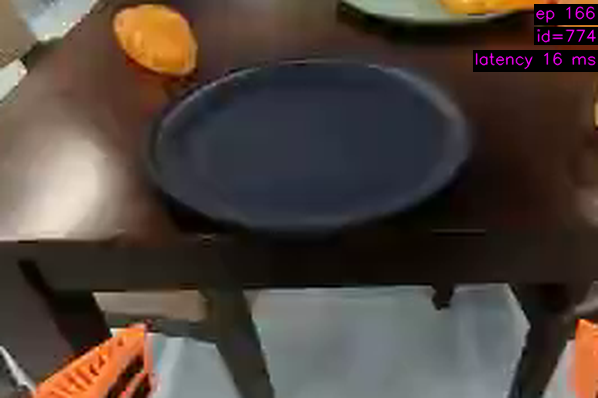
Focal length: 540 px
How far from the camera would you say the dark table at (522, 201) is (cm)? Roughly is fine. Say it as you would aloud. Thirty-eight centimetres
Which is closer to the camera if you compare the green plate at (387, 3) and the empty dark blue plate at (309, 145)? The empty dark blue plate
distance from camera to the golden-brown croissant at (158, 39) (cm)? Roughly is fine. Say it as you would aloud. Fifty-two centimetres
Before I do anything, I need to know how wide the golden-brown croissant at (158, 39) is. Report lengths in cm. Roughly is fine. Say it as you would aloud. Eight centimetres
